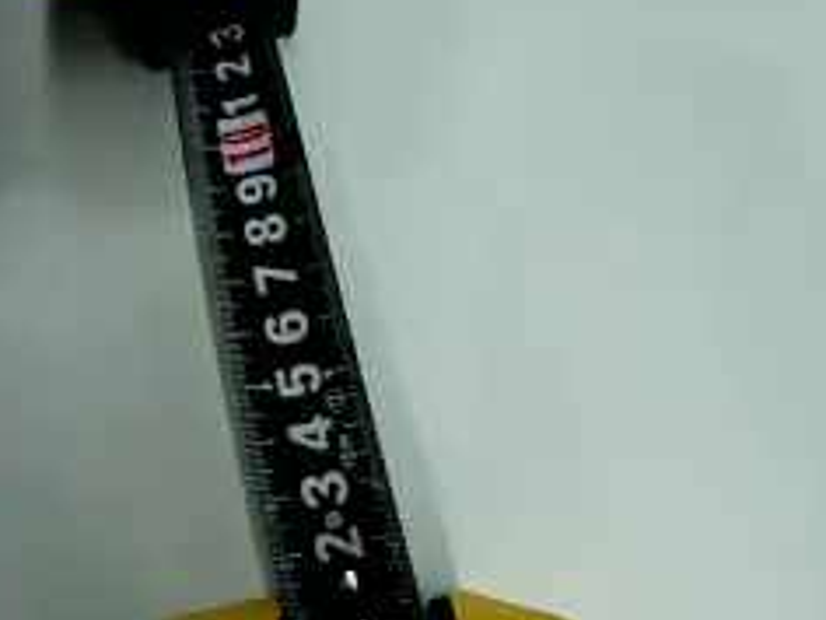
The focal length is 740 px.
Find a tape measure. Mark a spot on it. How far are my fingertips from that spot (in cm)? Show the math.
Where the fingertips would meet: at (385, 571), depth ~ 12.5 cm
Tape measure: at (306, 432), depth ~ 11.6 cm
Ahead = object depth - fingertip depth = 11.6 - 12.5 = -0.9 cm
Right of the fingertips ~ -1.3 cm
Down from the fingertips ~ -3.0 cm
Straight-line distance = sqrt(ahead**2 + right**2 + down**2) = sqrt((-0.9)**2 + (-1.3)**2 + (-3.0)**2) = 3.4 cm
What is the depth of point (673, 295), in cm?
14.0
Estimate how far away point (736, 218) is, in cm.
14.4
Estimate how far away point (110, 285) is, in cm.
15.0
